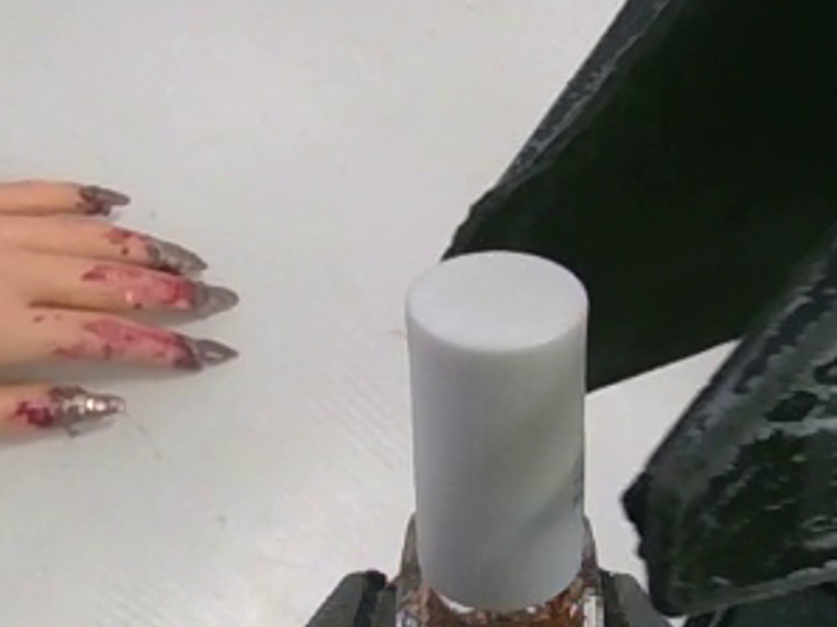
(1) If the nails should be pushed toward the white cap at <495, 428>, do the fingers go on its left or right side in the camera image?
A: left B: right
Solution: A
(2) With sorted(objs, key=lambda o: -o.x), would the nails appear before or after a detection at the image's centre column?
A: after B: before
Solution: A
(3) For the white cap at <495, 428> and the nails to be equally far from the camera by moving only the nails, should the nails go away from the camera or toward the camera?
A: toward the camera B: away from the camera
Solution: A
